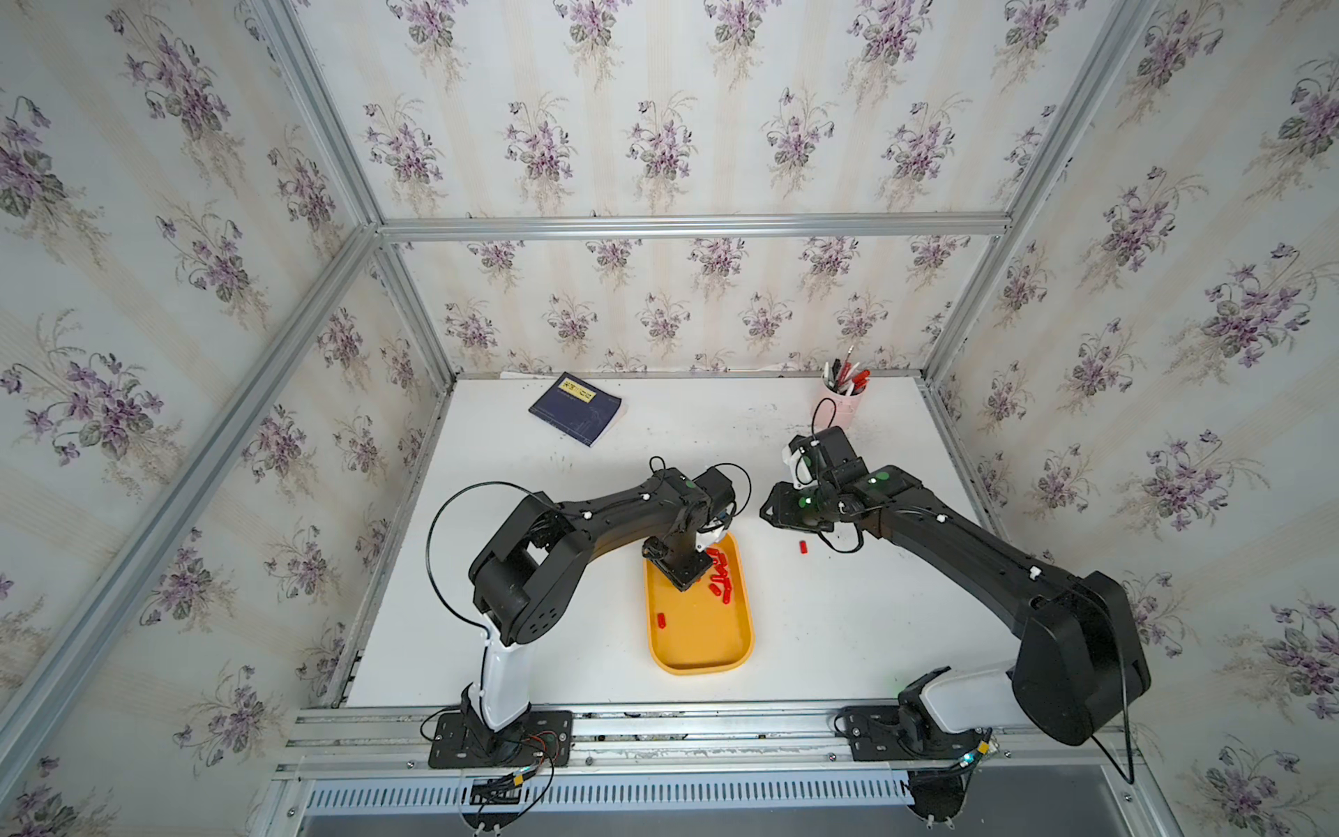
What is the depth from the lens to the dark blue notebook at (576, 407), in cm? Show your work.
Actual span ≈ 12.8 cm
Opposite edges: (562, 431), (590, 383)
Apparent span = sqrt((590 - 562)^2 + (431 - 383)^2) = 56 px
Focal length ≈ 510 px
Depth = focal length * actual span / apparent span = 510 * 12.8 / 56 = 116.6 cm
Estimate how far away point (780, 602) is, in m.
0.885
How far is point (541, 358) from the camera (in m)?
1.236
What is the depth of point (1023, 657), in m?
0.449
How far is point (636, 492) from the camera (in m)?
0.623
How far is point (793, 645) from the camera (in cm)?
83.7
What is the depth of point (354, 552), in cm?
92.9
